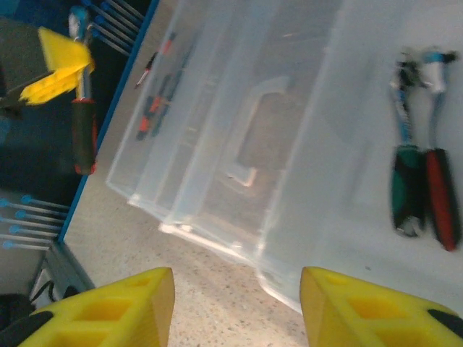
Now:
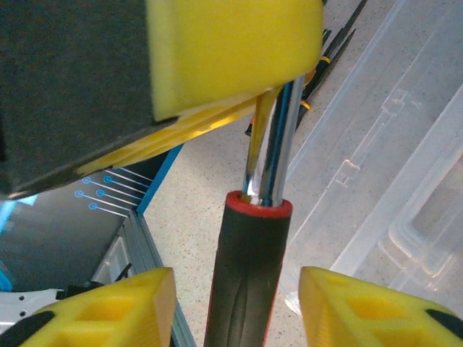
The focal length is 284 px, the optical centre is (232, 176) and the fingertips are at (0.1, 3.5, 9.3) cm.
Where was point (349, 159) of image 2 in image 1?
[194, 128]
